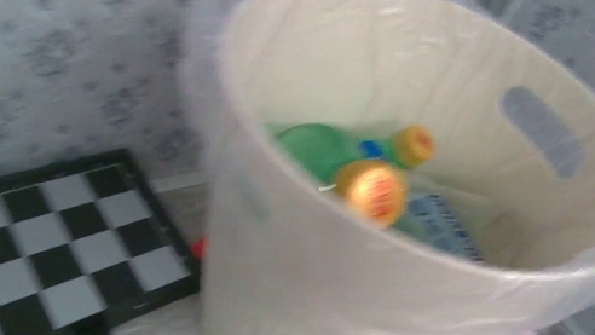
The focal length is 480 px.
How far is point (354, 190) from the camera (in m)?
0.19
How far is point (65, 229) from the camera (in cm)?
44.8
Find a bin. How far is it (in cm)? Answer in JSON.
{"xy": [334, 315], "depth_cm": 23.8}
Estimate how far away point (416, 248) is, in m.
0.19
